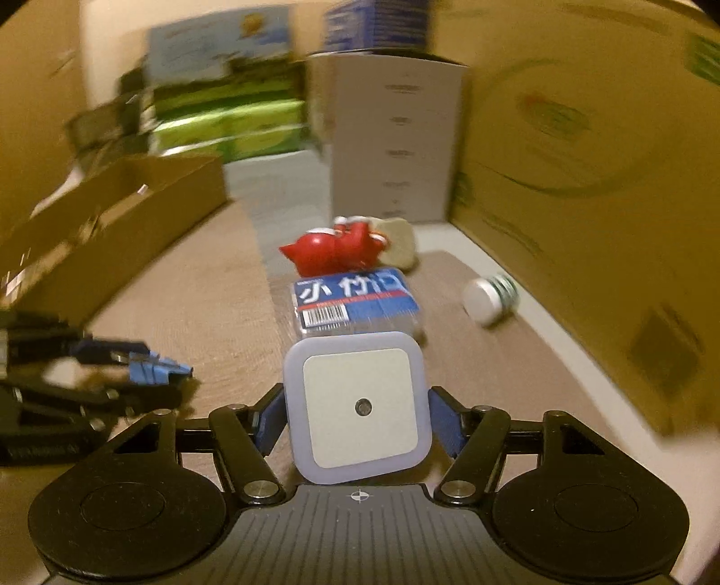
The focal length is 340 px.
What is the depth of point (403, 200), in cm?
33.2
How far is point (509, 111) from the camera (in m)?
0.228
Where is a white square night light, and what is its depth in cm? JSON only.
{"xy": [357, 407], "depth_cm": 11.6}
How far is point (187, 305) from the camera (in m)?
0.248
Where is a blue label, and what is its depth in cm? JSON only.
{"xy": [355, 306], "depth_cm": 20.9}
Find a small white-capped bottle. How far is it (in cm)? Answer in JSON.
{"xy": [488, 299], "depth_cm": 22.7}
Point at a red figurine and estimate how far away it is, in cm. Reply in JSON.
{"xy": [335, 248], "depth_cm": 23.0}
